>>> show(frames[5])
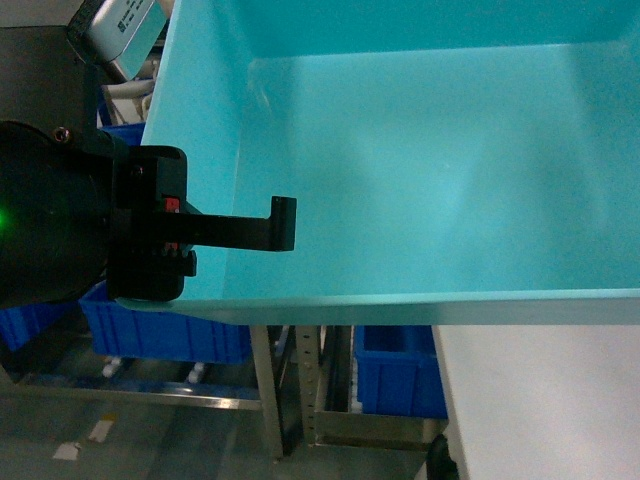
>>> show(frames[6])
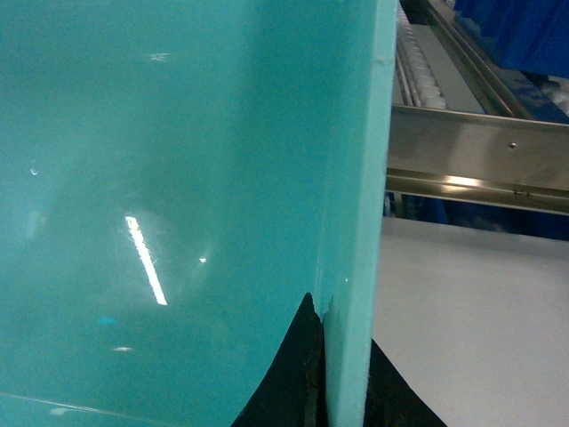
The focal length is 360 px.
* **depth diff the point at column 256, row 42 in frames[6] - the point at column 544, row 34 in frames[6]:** -31.7 cm
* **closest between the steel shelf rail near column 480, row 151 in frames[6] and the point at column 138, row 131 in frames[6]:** the point at column 138, row 131 in frames[6]
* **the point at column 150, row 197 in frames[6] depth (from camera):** 16.6 cm
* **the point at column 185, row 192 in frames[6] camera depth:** 16.4 cm
